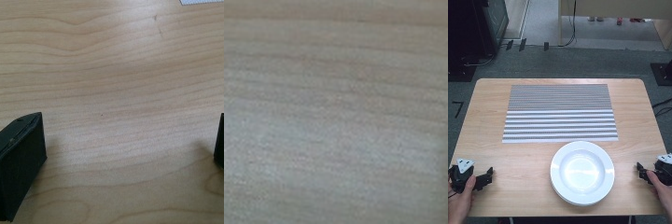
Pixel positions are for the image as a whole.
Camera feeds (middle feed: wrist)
Give me the range from the camera to the spot at (416, 214). A rough figure will do. Tell me briefly.
Answer:
Looks like 103 mm.
How far does the spot at (372, 67) lie from the point of view of this shot? A rough figure will do. Answer in a sentence.
Answer:
It's about 116 mm away.
Tell me the distance between the camera and the spot at (275, 217). A rough figure will do. Answer in a sentence.
Answer:
The depth is 98 mm.
From this vantage point, how far off is the spot at (382, 146)? A rough figure will do. Answer in a sentence.
Answer:
Its depth is about 108 mm.
Need depth of the spot at (233, 23) from the camera. A rough figure will do. Tell me briefly.
Answer:
Close to 117 mm.
Depth estimate for the spot at (384, 206), please. A rough figure will do. Answer in a sentence.
Answer:
I'd say 102 mm.
